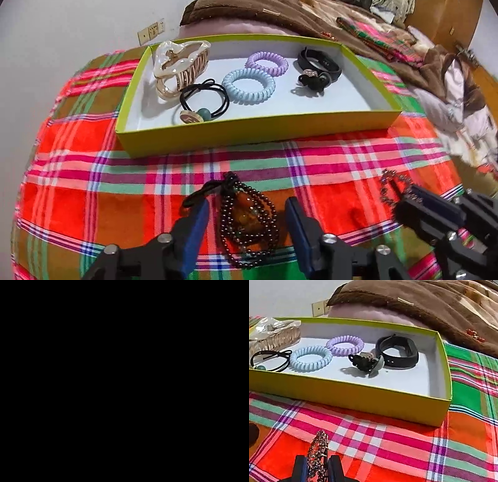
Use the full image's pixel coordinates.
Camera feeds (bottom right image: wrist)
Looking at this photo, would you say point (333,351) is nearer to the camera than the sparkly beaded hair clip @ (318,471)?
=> no
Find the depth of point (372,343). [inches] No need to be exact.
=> Roughly 12 in from the viewpoint.
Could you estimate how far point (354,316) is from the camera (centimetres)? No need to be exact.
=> 51 cm or so.
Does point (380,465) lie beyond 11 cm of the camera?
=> yes
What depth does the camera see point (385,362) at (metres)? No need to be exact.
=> I'd estimate 0.26 m.
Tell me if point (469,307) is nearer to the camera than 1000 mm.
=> yes
